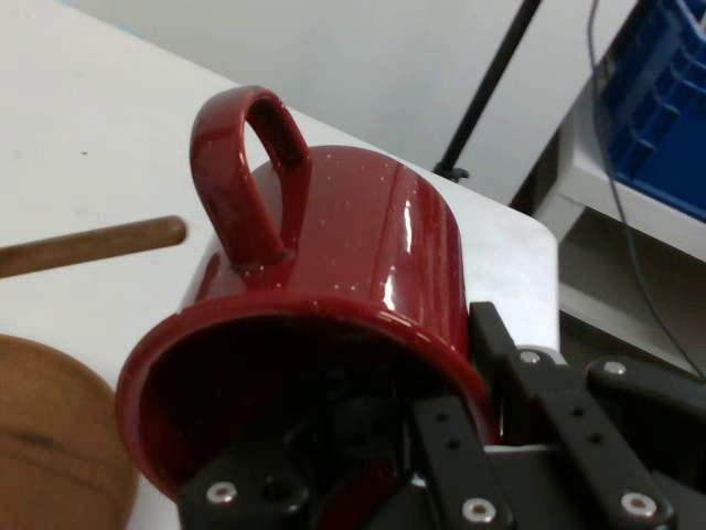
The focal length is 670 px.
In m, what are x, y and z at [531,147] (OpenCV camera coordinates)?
(0.285, -0.188, 1.077)

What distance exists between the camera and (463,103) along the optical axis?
1025 millimetres

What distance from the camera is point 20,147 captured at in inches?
18.10

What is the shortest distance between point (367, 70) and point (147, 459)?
2.954ft

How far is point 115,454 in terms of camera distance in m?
0.316

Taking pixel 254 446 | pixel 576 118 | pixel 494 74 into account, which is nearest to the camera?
pixel 254 446

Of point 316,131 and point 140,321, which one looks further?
point 316,131

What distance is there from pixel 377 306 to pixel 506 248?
1.598 ft

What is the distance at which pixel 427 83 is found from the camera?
1008 millimetres

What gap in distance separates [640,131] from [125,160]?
2.653ft

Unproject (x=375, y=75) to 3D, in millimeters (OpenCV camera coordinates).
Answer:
(33, -284, 1005)

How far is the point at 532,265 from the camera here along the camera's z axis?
59.8 centimetres

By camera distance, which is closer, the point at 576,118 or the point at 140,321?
the point at 140,321

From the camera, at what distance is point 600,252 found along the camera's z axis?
4.958 feet

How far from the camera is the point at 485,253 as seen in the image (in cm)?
58.6

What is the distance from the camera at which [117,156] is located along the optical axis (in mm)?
492

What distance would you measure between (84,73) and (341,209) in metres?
0.468

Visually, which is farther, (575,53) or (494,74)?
(575,53)

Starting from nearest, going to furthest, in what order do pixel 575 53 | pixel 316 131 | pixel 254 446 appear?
pixel 254 446
pixel 316 131
pixel 575 53

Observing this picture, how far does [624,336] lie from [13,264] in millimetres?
1283

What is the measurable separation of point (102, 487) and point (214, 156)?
22.3 centimetres

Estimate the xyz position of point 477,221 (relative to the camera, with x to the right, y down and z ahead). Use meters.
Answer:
(0.115, -0.040, 0.622)

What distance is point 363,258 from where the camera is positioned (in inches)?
5.93
